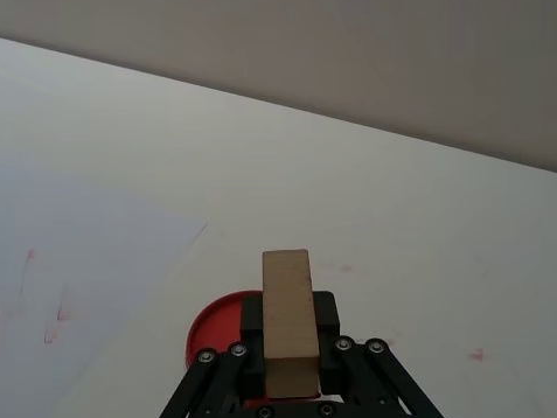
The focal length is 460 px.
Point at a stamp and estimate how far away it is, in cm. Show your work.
Location: (289, 313)
Edges: (262, 325), (315, 322)
Apparent span = sqrt((315 - 262)^2 + (325 - 322)^2) = 53 px
Real span: about 1.7 cm
Depth = focal length * real span / apparent span = 460 * 1.7 / 53 = 14.8 cm
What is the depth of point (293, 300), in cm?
15.6
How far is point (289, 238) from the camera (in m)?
0.296
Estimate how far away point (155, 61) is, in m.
0.480
